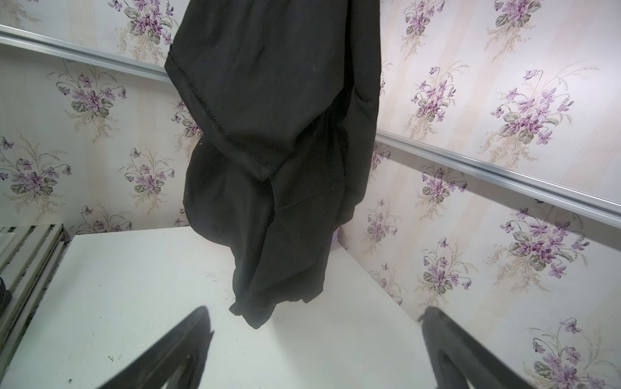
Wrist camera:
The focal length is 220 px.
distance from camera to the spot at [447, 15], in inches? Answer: Close to 21.9 in.
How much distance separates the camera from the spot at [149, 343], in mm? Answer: That's 374 mm.
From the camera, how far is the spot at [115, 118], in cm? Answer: That's 54.2 cm.
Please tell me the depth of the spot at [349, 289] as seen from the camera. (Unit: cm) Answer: Depth: 59.9 cm.
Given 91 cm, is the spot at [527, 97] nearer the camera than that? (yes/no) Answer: yes
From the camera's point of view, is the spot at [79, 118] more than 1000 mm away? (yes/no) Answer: no
